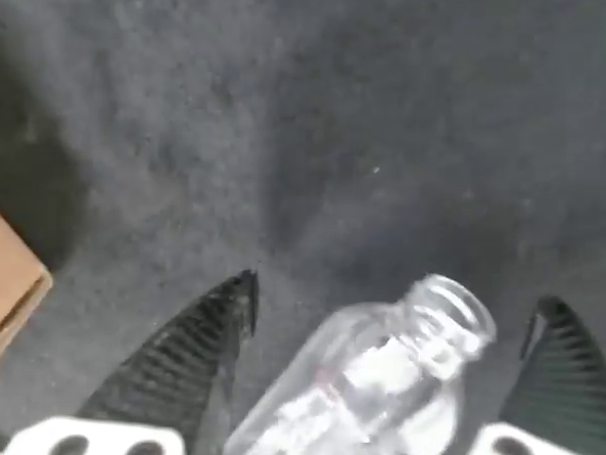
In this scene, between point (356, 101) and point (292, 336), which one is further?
point (292, 336)

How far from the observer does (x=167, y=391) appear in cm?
8.9

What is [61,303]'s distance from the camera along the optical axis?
0.474ft

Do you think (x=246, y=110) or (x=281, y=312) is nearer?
(x=246, y=110)

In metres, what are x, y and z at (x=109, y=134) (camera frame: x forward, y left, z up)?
(0.109, 0.045, 0.022)

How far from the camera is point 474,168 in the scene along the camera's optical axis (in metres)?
0.11

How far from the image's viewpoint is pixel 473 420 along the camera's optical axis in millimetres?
164

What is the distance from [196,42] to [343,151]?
0.128ft

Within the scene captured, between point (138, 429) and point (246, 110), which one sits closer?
point (138, 429)

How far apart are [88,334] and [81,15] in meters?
0.10

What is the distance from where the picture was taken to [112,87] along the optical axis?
10.2cm

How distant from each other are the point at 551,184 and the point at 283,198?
62 mm

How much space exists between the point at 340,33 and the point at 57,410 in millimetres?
175

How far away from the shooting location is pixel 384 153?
0.347ft

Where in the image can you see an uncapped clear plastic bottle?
(377, 394)

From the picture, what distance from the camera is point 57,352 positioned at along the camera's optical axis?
160 millimetres

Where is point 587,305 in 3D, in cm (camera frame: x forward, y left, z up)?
(12.8, -7.7, -2.1)

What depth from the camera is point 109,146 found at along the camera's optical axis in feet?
0.36
